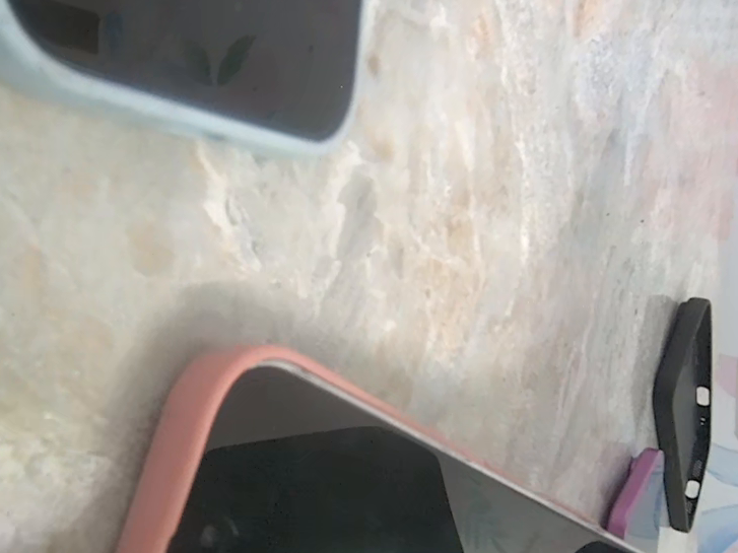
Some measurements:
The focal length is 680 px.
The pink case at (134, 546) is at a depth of 92 millimeters.
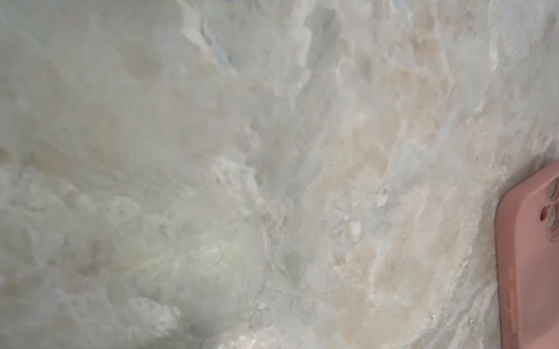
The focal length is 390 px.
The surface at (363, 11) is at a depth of 137 millimeters.
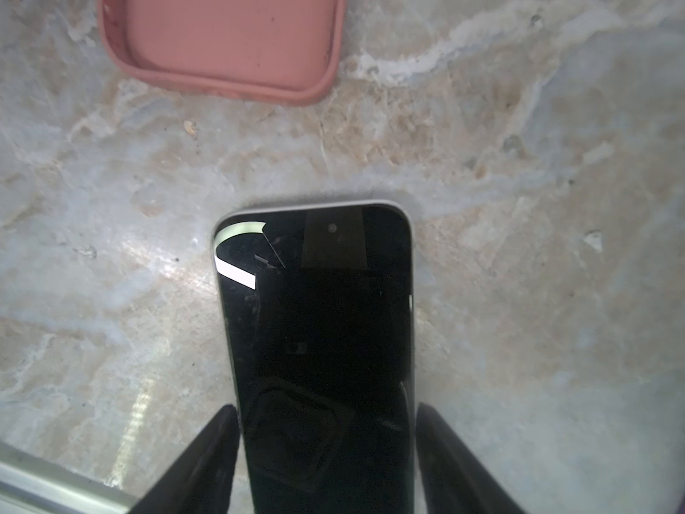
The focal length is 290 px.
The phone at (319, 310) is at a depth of 104 millimeters.
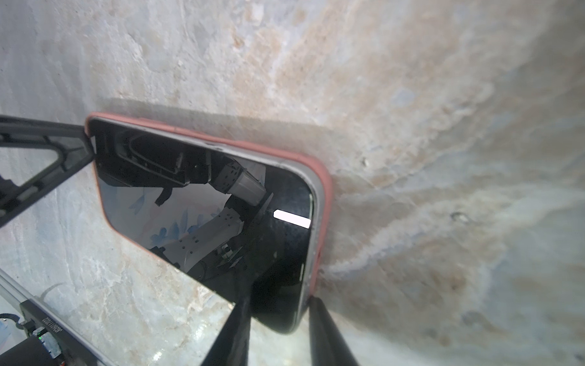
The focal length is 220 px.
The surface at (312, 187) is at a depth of 79 millimeters.
